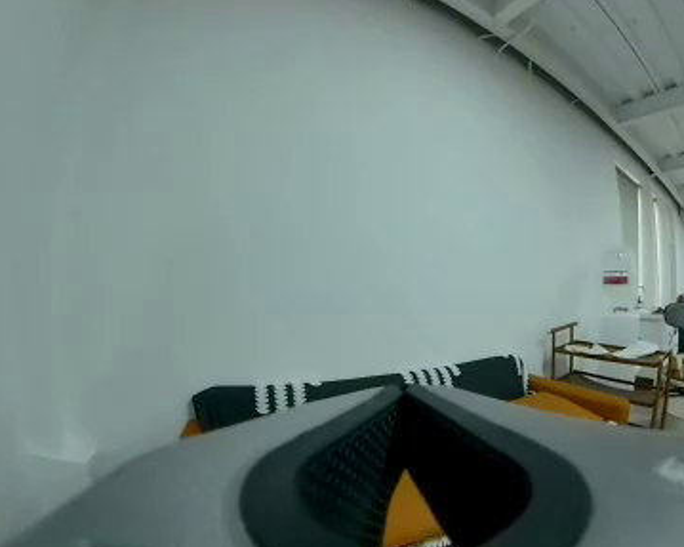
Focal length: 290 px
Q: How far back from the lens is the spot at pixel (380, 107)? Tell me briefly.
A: Estimated at 3.8 feet.
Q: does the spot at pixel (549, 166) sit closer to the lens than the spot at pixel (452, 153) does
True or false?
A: False.
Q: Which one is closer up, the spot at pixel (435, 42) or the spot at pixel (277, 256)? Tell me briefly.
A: the spot at pixel (277, 256)
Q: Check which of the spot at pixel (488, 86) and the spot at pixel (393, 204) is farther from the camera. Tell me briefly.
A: The spot at pixel (488, 86) is deeper.
